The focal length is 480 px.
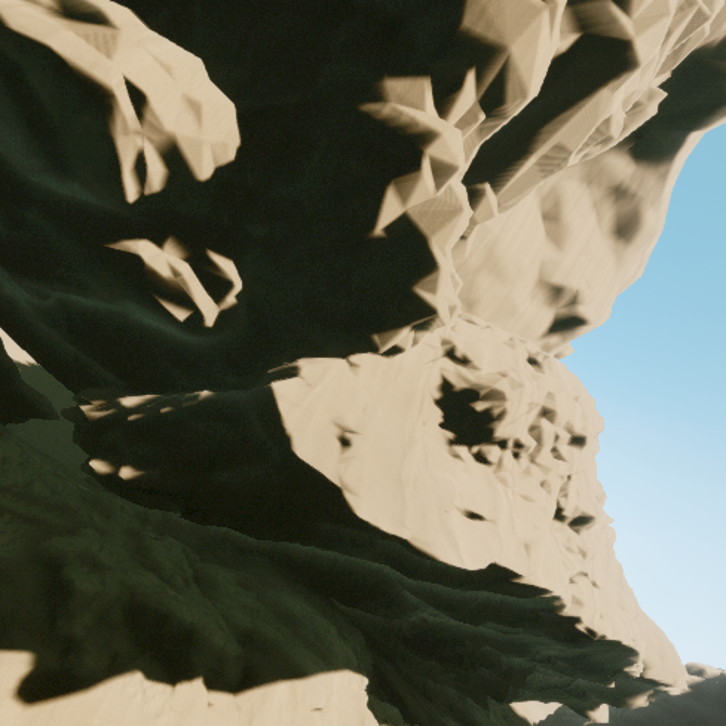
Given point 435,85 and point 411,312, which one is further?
point 411,312

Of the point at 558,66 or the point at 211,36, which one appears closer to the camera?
the point at 211,36

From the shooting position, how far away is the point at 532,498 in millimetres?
15081

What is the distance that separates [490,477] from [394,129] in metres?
10.4

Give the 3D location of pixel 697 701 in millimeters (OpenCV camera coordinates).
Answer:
(38122, 38751, 59698)

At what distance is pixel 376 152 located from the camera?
1176 centimetres

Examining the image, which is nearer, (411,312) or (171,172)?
(171,172)

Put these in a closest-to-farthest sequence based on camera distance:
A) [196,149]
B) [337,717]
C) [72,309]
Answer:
[196,149] → [337,717] → [72,309]

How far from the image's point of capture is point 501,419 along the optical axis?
16.0 metres

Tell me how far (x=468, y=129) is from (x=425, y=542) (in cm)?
1117

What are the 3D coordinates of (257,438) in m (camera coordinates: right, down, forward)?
(-2.65, 1.87, 11.76)

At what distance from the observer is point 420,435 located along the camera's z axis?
1442cm

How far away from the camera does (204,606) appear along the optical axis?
43.3ft

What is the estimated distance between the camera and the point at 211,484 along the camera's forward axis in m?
10.1

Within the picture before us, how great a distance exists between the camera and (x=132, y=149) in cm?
938

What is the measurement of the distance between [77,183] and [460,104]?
989 centimetres

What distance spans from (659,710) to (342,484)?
7091 cm

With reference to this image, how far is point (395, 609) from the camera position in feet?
65.4

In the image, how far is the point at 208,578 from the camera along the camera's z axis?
15.1 m

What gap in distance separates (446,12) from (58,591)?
52.6ft

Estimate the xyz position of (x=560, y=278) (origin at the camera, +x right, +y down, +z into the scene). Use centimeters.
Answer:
(1046, -457, 2608)

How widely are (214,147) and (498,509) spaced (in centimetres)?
1160

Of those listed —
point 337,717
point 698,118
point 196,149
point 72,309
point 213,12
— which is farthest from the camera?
point 698,118
